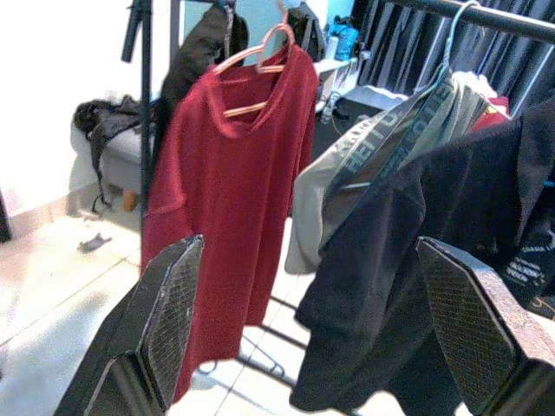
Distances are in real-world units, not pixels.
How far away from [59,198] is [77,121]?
278 mm

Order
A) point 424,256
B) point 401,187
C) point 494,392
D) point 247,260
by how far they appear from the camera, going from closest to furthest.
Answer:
point 494,392
point 424,256
point 401,187
point 247,260

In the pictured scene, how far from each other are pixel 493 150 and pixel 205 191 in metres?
0.35

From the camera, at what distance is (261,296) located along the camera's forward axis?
703 millimetres

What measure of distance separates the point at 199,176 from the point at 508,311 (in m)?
0.43

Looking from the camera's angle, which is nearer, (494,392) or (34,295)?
(494,392)

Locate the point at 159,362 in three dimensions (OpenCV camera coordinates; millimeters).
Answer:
(-25, 35, 73)

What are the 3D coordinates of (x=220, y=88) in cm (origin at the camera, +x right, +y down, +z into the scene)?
(-7.2, -14.6, 45.8)

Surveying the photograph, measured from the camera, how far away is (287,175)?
0.55 metres

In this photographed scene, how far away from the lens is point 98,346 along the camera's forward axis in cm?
6.9

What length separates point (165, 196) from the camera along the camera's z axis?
46.1 centimetres

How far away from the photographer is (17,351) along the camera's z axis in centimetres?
86.6

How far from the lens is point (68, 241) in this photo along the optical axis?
119.9 cm

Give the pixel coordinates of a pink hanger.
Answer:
(251, 51)

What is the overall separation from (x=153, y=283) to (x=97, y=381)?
2.3 cm

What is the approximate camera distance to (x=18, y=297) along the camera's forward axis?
976 millimetres

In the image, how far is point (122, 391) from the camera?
2.61 inches

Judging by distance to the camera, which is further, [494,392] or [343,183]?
[343,183]
